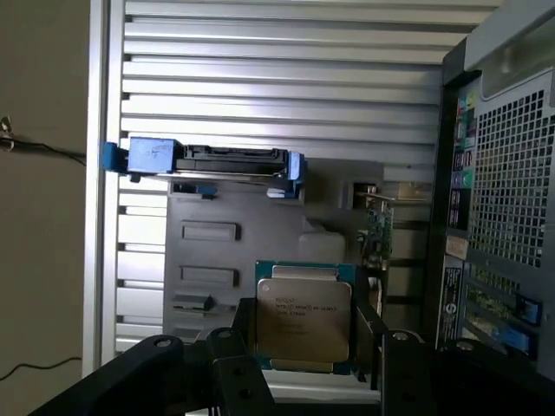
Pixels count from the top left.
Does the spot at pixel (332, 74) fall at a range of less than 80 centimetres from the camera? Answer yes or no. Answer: yes
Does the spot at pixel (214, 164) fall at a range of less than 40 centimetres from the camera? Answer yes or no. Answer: yes
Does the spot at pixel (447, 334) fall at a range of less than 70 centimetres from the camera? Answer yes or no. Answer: yes
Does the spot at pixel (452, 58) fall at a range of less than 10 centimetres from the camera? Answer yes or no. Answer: no
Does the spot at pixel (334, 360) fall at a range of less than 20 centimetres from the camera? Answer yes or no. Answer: yes
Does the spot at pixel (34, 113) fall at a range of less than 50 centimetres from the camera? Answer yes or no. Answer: no
